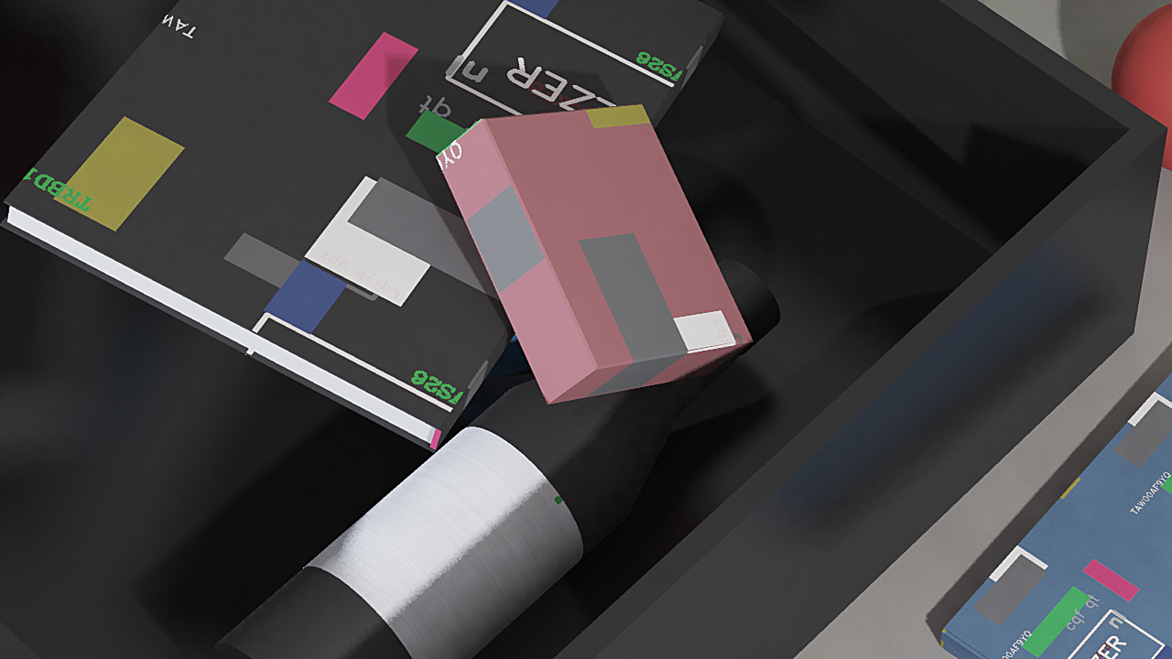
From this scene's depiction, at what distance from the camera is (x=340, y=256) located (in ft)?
3.692

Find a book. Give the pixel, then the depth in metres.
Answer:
(334, 176), 1.148 metres

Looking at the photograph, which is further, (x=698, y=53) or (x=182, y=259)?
(x=698, y=53)

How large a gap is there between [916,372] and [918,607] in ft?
0.376

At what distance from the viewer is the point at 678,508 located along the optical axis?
1.196 m

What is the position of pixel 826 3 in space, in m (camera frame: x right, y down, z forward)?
(0.087, -0.118, 1.228)

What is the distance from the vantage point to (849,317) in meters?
1.240

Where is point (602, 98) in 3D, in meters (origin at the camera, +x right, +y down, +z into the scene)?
(0.006, -0.082, 1.203)

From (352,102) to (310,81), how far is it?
1.7 centimetres

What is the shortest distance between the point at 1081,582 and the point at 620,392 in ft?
0.560

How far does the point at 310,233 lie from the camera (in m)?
1.129

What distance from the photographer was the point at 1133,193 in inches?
45.22

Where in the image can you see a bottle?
[483, 521]

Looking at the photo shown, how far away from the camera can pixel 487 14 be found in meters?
1.217

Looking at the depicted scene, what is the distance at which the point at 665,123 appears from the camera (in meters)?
1.295

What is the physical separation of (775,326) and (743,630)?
16.3 centimetres

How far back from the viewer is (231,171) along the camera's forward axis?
1139 mm

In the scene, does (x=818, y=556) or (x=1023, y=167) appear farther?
(x=1023, y=167)

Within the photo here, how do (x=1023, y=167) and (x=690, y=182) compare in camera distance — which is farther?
(x=690, y=182)
